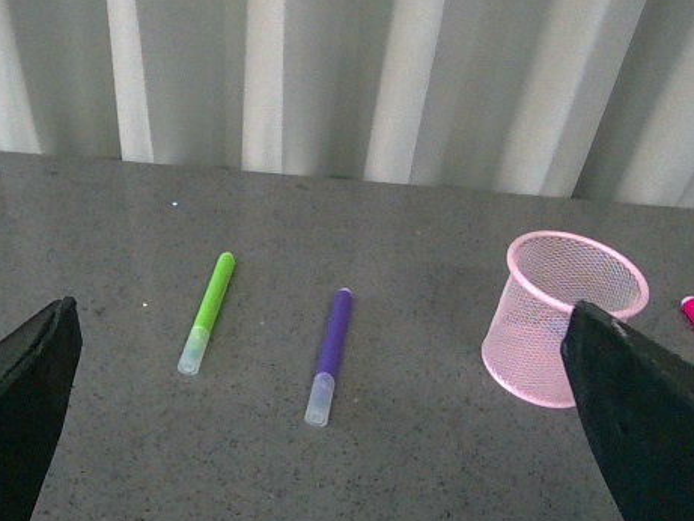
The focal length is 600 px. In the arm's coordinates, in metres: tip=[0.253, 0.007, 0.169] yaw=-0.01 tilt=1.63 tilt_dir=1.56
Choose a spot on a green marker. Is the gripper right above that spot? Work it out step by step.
Green marker: pixel (190, 362)
Where the gripper would land: below the picture
Error right in the picture ≈ -0.054 m
Error up in the picture ≈ 0.259 m
Picture right, in the arm's axes = (cos(yaw), sin(yaw)) = (cos(-0.01), sin(-0.01)) = (1.000, -0.010)
Picture up, in the arm's axes = (-sin(yaw), cos(yaw)) = (0.010, 1.000)
Move = error right * picture right + error up * picture up = -0.054 * (1.000, -0.010) + 0.259 * (0.010, 1.000) = (-0.051, 0.260) m
Target = tip + move = (0.253, 0.007) + (-0.051, 0.260) = (0.202, 0.267) m
Length of the move = sqrt((-0.051)^2 + 0.260^2) = 0.265 m
Lined up (within 0.02 m)? 0.265 >= 0.02, so no
